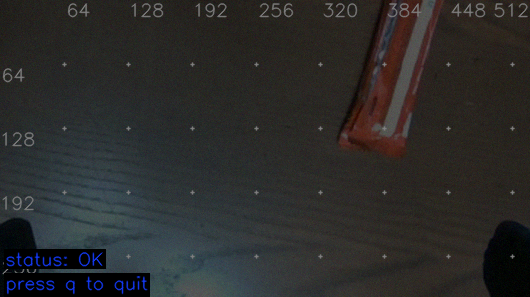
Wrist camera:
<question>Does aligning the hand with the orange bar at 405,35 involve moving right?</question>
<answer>yes</answer>
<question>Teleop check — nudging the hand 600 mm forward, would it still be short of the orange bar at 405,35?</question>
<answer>no</answer>
